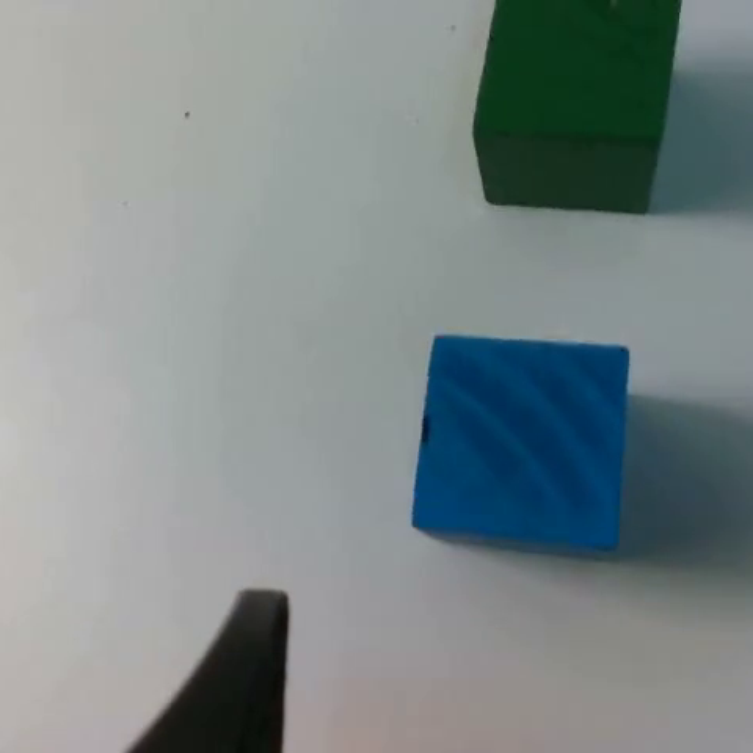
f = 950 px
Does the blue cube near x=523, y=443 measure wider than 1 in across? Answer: yes
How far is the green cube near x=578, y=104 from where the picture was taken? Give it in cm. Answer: roughly 25.5 cm
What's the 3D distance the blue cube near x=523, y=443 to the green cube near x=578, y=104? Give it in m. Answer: roughly 0.093 m
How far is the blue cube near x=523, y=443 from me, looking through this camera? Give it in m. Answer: roughly 0.235 m
